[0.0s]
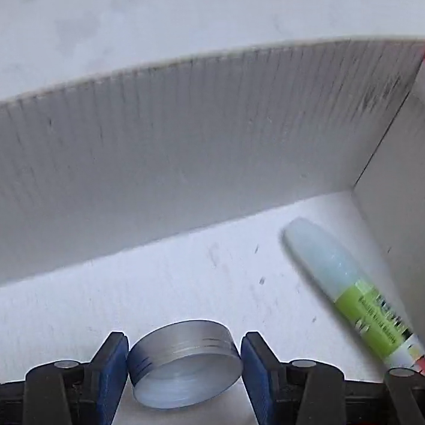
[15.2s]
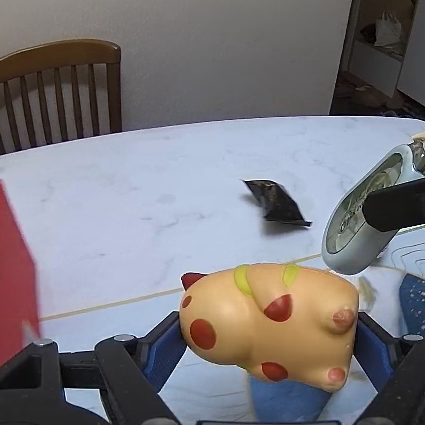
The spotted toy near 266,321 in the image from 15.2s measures 4.5 cm across.
